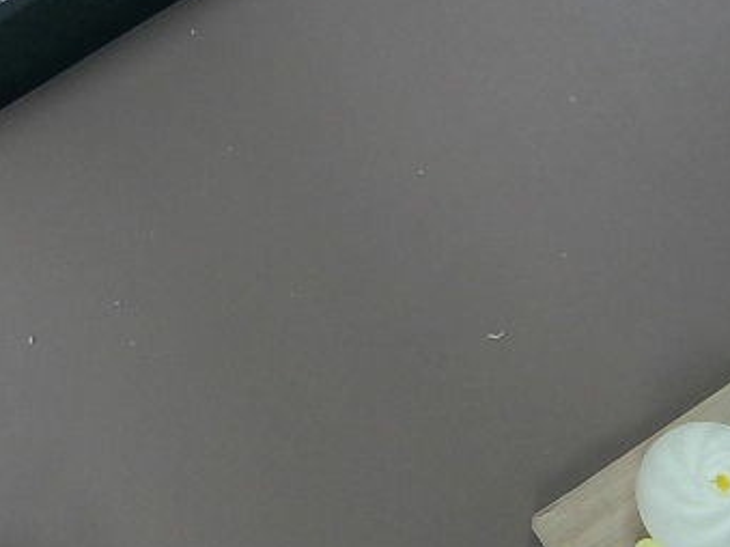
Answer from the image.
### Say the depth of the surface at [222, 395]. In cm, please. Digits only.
48.7

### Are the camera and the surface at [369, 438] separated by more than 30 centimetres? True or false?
True

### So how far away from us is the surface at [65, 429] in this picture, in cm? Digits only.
49.4

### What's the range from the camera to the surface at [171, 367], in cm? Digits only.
49.6

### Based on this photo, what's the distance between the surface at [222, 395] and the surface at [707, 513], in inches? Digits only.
9.0

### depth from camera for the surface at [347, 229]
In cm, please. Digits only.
50.6

